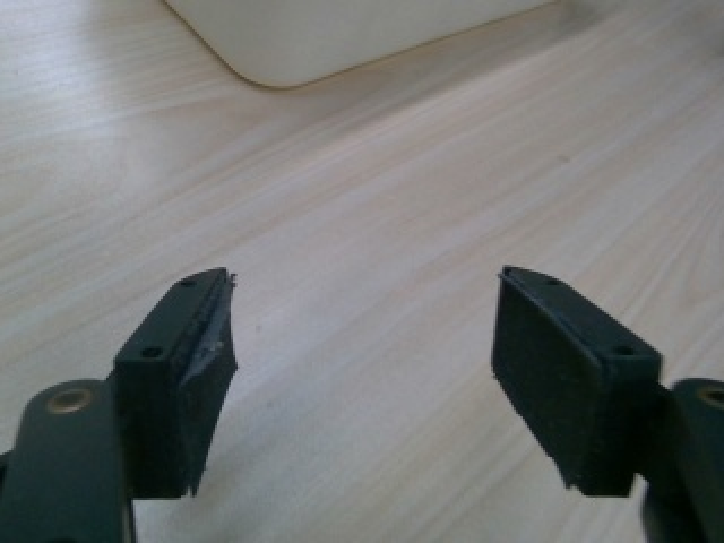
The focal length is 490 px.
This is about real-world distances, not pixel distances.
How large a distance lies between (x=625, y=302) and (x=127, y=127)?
21.0cm

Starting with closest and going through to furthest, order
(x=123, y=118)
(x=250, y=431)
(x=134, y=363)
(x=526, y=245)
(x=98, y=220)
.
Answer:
(x=134, y=363)
(x=250, y=431)
(x=98, y=220)
(x=123, y=118)
(x=526, y=245)

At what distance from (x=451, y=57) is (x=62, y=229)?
0.704 feet

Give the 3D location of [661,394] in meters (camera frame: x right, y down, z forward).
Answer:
(0.041, 0.017, 0.071)

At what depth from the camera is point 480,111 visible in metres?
0.25

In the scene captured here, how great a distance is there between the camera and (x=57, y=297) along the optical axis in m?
0.14

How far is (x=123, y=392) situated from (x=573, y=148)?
0.812 feet

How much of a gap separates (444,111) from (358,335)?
0.436ft

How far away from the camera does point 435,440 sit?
6.04 inches

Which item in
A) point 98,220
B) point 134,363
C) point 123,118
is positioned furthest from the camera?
point 123,118

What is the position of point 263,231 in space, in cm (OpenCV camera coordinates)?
(-3.6, -1.4, 17.6)

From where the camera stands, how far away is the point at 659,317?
208 mm

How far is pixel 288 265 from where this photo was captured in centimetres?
17.1

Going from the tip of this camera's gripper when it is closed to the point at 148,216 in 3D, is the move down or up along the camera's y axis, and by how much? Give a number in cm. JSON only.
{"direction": "up", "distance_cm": 2.7}

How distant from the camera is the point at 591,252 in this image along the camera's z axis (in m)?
0.22

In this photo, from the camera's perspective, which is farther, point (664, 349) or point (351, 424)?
point (664, 349)

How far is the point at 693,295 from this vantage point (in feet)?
0.72

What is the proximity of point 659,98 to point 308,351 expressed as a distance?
277 mm

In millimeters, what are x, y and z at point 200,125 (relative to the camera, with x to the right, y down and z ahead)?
(-66, -60, 195)

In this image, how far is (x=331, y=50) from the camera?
8.38 inches

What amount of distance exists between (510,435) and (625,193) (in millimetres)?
146

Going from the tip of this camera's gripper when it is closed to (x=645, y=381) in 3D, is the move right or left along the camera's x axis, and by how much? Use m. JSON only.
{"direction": "right", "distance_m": 0.040}

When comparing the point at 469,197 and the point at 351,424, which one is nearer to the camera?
the point at 351,424

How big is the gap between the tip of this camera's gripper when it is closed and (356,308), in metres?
0.06

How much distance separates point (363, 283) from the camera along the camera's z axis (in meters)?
0.18

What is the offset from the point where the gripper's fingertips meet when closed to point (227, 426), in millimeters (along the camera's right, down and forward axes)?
(-38, 37, 24)

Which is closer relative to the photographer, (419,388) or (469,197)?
(419,388)
